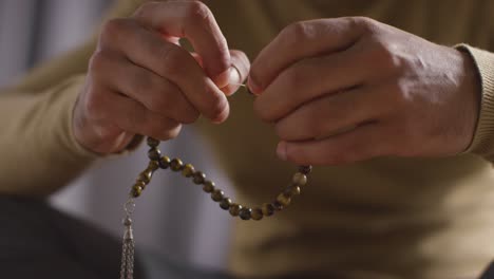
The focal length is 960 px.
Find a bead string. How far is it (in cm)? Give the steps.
Pixel: (211, 186)
Edges: (139, 173), (298, 194)
Size in the image = √((298 − 139)² + (194 − 173)²) = 160 px
Actual size ≈ 10.3 cm
Distance = focal length × actual size ÷ size in the image = 960 × 10.3 ÷ 160 = 61.8 cm
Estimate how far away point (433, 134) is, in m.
0.558
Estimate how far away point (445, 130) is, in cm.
56.2
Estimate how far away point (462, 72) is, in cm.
56.9
